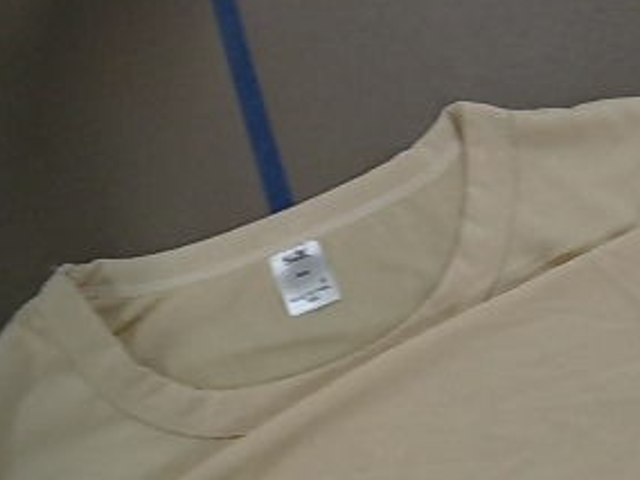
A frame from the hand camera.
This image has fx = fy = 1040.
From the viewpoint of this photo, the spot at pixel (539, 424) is 39 cm away.
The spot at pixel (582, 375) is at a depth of 39 cm.
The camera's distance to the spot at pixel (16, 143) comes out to 42 cm.
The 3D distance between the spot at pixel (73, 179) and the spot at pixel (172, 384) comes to 9 cm.
